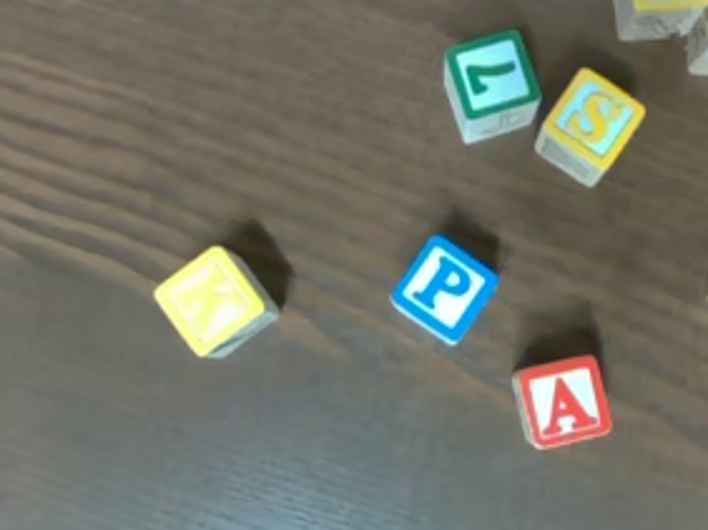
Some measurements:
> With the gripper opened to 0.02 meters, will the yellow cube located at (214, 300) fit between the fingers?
no
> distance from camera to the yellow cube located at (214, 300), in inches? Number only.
11.7
